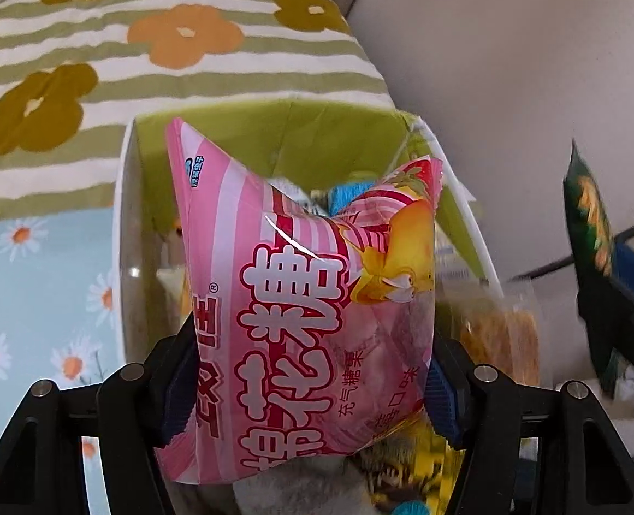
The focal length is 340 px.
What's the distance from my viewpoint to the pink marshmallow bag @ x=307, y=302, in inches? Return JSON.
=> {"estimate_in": 3.4}
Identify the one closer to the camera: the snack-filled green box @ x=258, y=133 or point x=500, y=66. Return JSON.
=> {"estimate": "snack-filled green box @ x=258, y=133"}
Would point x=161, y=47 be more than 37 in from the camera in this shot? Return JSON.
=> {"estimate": false}
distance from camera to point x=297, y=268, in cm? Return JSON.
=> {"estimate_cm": 8.6}
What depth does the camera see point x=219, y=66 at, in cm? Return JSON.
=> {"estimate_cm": 65.3}
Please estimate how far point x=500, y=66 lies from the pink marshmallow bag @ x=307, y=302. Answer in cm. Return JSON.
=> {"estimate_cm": 86.5}
